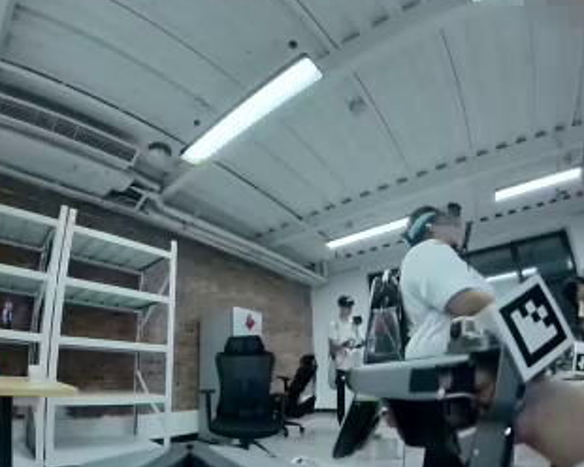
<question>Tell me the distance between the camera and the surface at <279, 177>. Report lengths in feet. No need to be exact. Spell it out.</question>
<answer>Eleven feet</answer>
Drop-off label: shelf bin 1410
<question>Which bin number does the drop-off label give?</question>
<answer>The label gives bin 1410.</answer>
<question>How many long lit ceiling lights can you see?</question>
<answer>I can see three lit ceiling lights.</answer>
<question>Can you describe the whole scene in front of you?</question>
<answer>I see an indoor workspace with a brick wall, white metal shelving and black office chairs under a pale ceiling with long lights. A person in a white T-shirt wearing a headband-like device stands on the right near some grey equipment with a black-and-white square marker. Another person in a dark cap stands further back.</answer>
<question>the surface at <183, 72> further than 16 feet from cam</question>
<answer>No</answer>
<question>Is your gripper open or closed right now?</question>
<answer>I can't tell from this view, because my gripper's jaws can't be made out clearly.</answer>
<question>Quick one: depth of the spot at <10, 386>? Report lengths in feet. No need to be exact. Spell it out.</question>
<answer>Two feet</answer>
